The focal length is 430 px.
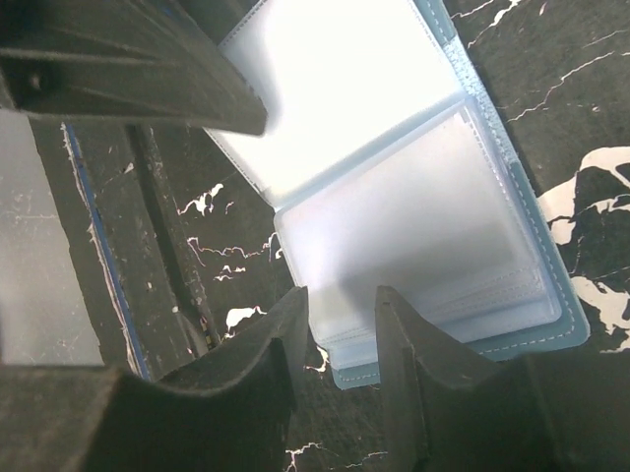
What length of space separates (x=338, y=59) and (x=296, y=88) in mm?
20

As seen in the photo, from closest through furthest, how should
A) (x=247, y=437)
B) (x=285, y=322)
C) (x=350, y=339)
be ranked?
(x=247, y=437), (x=285, y=322), (x=350, y=339)

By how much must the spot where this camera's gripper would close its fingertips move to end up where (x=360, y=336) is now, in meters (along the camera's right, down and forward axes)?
(0.009, 0.021, 0.024)

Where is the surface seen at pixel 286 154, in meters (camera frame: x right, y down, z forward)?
(-0.011, -0.034, 0.180)

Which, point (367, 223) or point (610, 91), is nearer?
point (610, 91)

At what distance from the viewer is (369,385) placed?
18.0 centimetres

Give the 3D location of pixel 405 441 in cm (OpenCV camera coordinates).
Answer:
(1.7, 4.0, 8.1)

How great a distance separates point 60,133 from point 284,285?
239mm

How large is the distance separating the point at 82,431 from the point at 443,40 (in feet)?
0.469

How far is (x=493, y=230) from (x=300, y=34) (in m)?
0.099

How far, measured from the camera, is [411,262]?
153mm

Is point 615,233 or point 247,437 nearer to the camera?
point 247,437

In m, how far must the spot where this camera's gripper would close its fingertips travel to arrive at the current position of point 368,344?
0.035

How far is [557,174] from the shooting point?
122 mm

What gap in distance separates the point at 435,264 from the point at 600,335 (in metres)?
0.055

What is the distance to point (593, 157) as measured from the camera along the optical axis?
0.379ft

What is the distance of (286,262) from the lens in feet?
0.646

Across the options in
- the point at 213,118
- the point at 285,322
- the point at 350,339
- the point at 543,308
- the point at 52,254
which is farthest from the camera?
the point at 52,254

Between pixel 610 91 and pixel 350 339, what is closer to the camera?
pixel 610 91

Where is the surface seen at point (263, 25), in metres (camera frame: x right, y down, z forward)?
(-0.019, -0.079, 0.162)

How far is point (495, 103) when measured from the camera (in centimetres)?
13.1

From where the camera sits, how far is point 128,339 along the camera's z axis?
0.310 m

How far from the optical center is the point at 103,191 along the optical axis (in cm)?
30.7

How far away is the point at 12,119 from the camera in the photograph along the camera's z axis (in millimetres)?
389

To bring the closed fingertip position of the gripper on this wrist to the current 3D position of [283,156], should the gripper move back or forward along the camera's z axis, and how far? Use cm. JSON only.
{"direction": "forward", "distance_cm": 3.2}

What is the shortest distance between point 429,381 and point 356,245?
4.10 inches

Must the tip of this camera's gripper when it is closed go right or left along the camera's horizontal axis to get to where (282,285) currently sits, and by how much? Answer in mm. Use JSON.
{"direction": "left", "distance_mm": 25}
